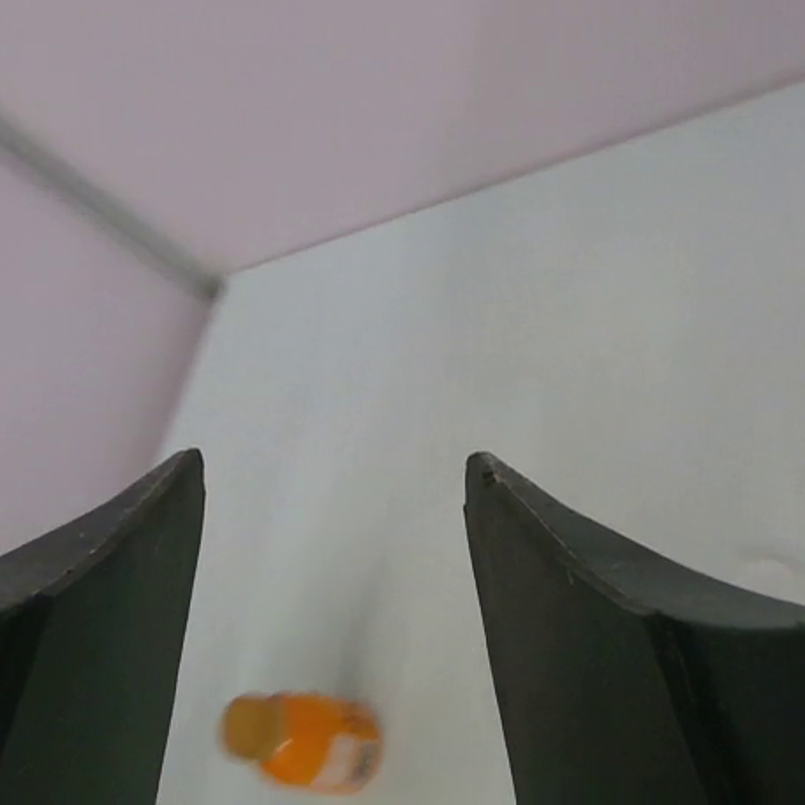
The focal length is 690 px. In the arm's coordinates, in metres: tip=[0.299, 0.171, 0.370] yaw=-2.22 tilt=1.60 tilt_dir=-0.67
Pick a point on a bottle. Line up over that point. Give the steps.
Bottle: pixel (314, 742)
Where the gripper would land: (785, 758)
Gap right in the picture ≈ -0.256 m
Gap up in the picture ≈ 0.035 m
Picture right, in the arm's axes = (cos(yaw), sin(yaw)) = (cos(-2.22), sin(-2.22)) = (-0.605, -0.797)
Picture up, in the arm's axes = (-sin(yaw), cos(yaw)) = (0.797, -0.605)
Move = gap right × picture right + gap up × picture up = -0.256 × (-0.605, -0.797) + 0.035 × (0.797, -0.605) = (0.183, 0.183) m
New position = tip + move = (0.299, 0.171) + (0.183, 0.183) = (0.482, 0.354) m
Distance to move = √(0.183² + 0.183²) = 0.259 m
Lined up to begin with (within 0.02 m)? 0.259 ≥ 0.02, so no
